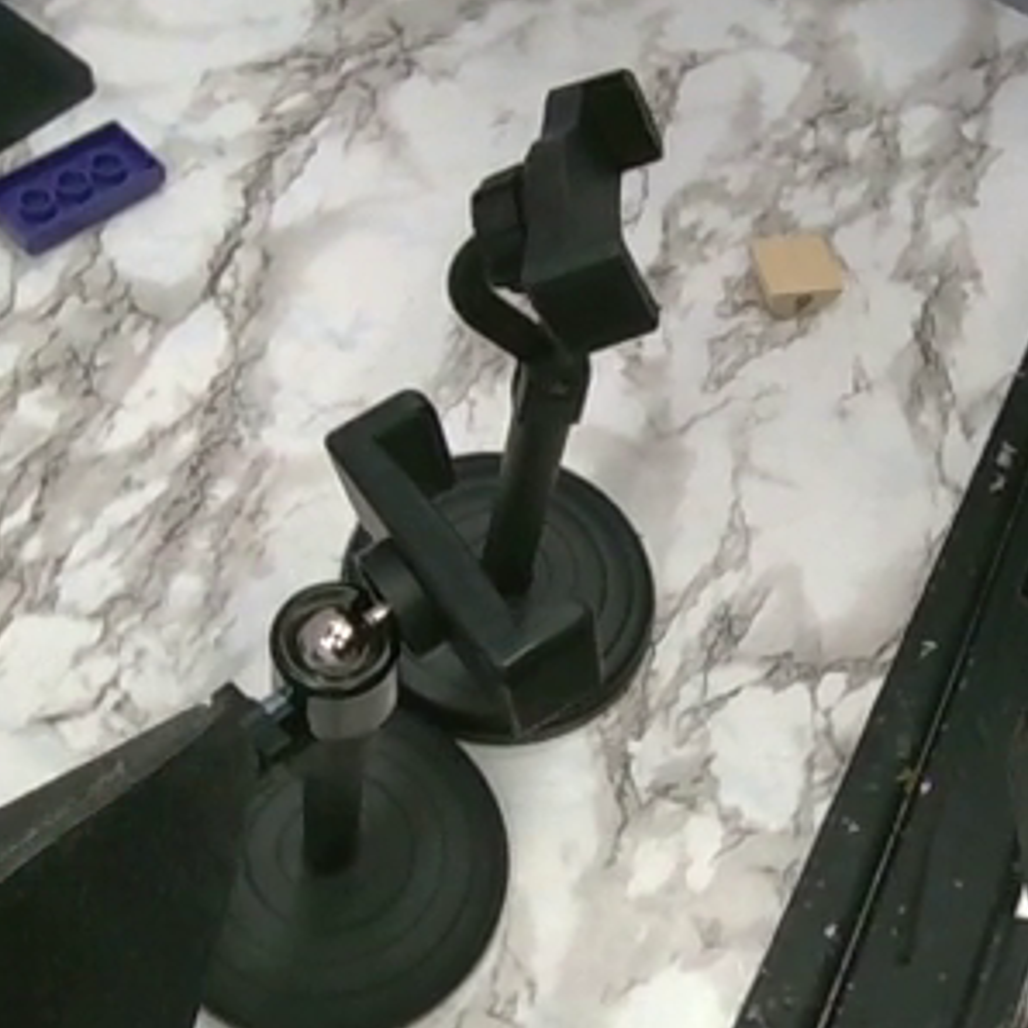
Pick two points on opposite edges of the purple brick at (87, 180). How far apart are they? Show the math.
Physical span ≈ 6.5 cm
Edge pixels: (1, 226), (148, 149)
Span in pixels = √((148 - 1)² + (226 - 149)²) = 166 px
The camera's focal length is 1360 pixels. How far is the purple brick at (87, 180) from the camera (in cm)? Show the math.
Distance = focal length × physical span / span in pixels = 1360 × 6.5 / 166 = 53.3 cm
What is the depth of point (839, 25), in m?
0.69
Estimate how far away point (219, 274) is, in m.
0.53
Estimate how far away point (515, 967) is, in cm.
43.3
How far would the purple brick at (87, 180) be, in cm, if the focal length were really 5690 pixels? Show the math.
Distance = focal length × physical span / span in pixels = 5690 × 6.5 / 166 = 222.8 cm
